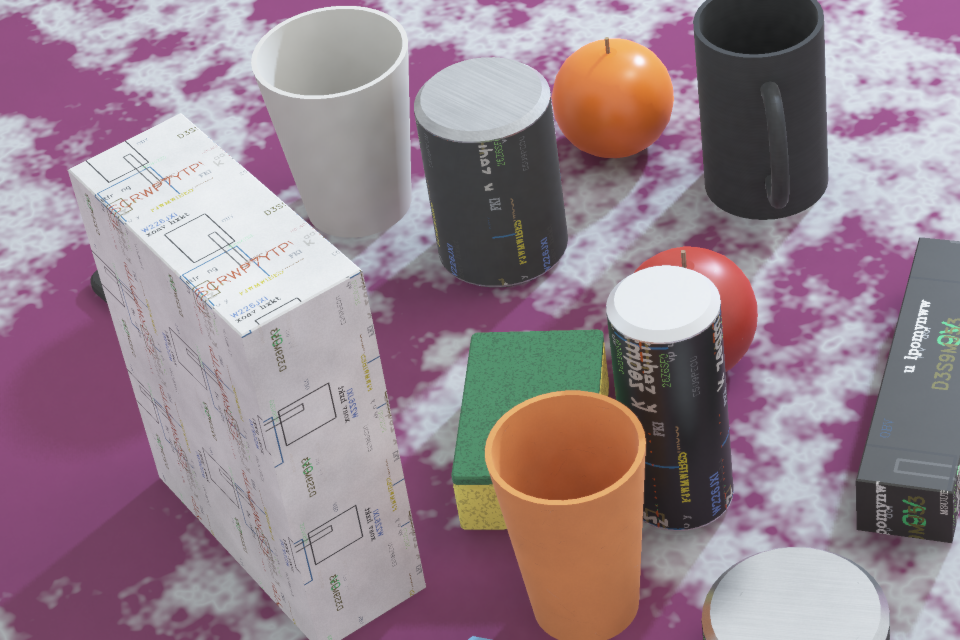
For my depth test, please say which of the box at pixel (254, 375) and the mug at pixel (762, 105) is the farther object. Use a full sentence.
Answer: Between the box at pixel (254, 375) and the mug at pixel (762, 105), the greater distance from the camera belongs to the mug.
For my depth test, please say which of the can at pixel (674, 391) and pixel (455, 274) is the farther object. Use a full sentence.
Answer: Between the can at pixel (674, 391) and pixel (455, 274), the greater distance from the camera belongs to pixel (455, 274).
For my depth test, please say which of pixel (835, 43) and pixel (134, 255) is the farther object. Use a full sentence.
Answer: Between pixel (835, 43) and pixel (134, 255), the greater distance from the camera belongs to pixel (835, 43).
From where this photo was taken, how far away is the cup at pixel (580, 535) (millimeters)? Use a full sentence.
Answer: From the lens, the cup at pixel (580, 535) is about 1057mm away.
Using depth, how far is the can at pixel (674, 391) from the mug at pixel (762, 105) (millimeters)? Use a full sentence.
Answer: In the real scene, the can at pixel (674, 391) and the mug at pixel (762, 105) are separated by 245mm, point to point.
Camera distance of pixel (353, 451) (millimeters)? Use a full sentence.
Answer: From the look of it, pixel (353, 451) is 1077mm from the camera.
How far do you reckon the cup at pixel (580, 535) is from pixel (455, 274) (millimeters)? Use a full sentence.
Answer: Taking depth into account, the cup at pixel (580, 535) and pixel (455, 274) are 297mm apart.
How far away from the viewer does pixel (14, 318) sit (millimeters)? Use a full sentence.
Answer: Looking through the camera, pixel (14, 318) is about 1349mm away.
